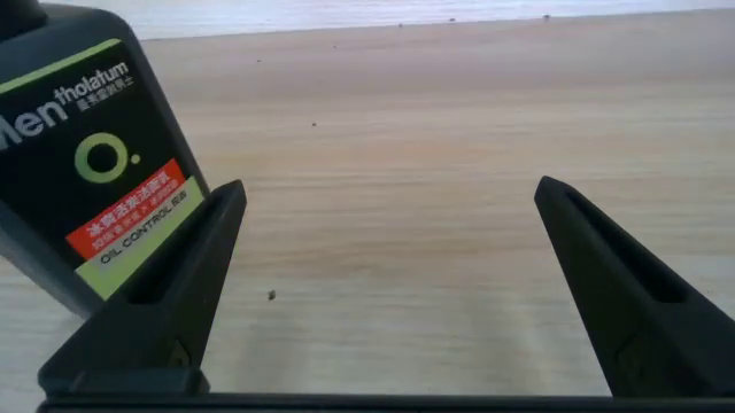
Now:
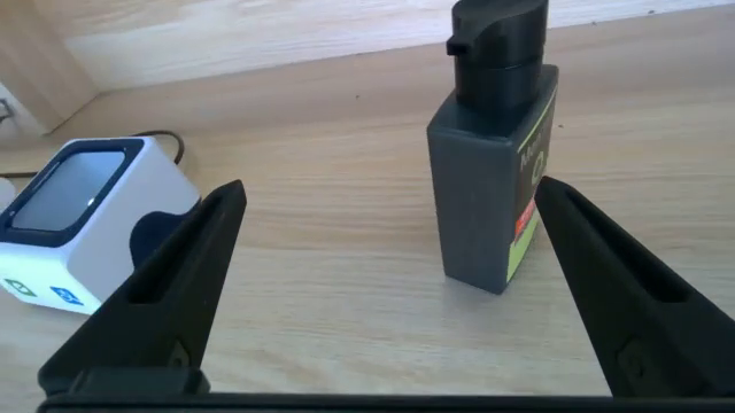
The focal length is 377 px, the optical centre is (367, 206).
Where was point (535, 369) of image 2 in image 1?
out of view
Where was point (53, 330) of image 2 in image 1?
out of view
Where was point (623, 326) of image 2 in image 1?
on the gripper
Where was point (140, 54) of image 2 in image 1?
out of view
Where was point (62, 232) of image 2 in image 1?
out of view
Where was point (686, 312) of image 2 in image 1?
on the gripper
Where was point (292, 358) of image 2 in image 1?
out of view
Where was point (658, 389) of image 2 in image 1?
on the gripper
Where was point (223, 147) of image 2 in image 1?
out of view
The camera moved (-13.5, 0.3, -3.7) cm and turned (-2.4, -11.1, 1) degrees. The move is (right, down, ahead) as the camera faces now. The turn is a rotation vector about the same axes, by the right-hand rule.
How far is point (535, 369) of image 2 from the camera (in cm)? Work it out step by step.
In image 1: out of view, so can't triangulate
Estimated depth ≈ 16.7 cm
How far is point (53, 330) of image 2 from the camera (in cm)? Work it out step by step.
In image 1: out of view, so can't triangulate
Estimated depth ≈ 24.2 cm
